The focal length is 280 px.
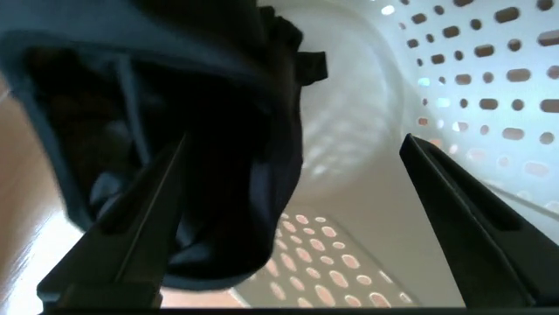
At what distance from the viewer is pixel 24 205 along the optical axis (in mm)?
438

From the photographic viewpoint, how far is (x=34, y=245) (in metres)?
0.450

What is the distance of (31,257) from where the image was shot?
452 millimetres

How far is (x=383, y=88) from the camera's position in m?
0.392

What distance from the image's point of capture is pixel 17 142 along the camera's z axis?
1.370ft

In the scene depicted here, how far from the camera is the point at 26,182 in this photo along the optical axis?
0.432 metres

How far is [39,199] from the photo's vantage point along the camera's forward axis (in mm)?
439

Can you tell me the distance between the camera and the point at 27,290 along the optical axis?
18.03 inches
